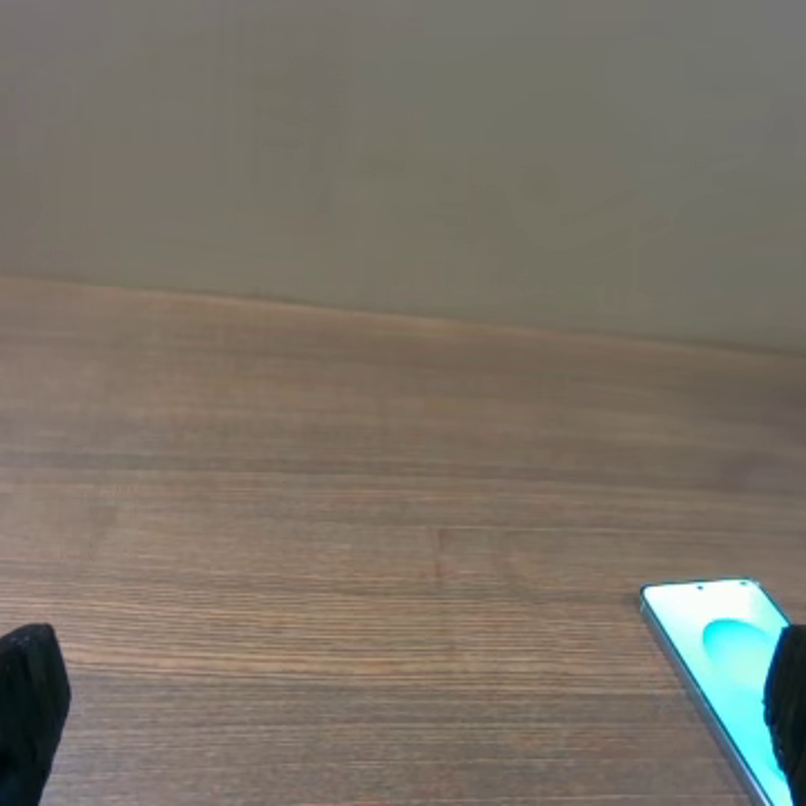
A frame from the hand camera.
Relative to the end effector, the phone at (717, 619) falls on the right.
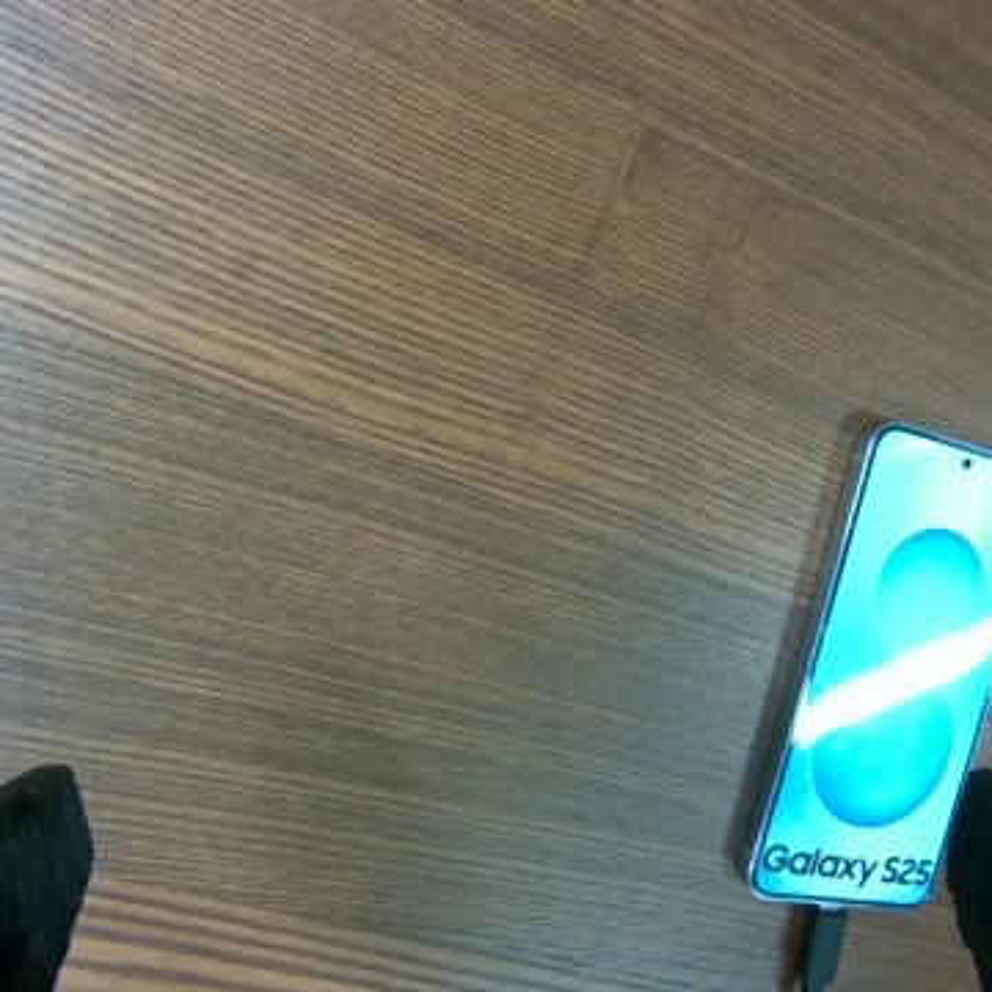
Relative to the end effector, the phone at (949, 500) falls on the right.
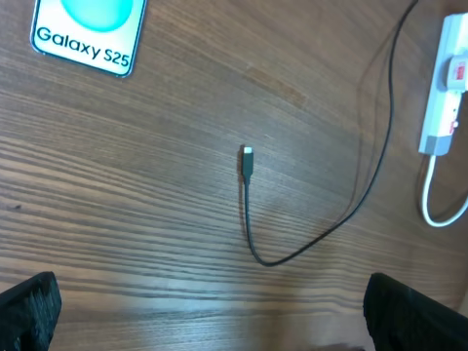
Relative to the end effector, the rectangular teal-screened phone at (84, 29) falls on the left.
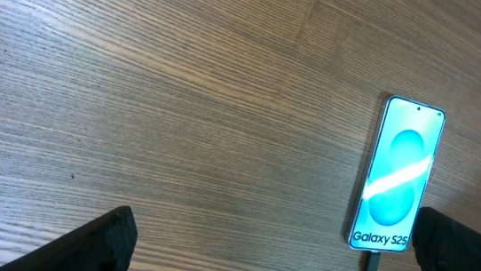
Relative to the end effector, the phone at (413, 120) falls on the right.
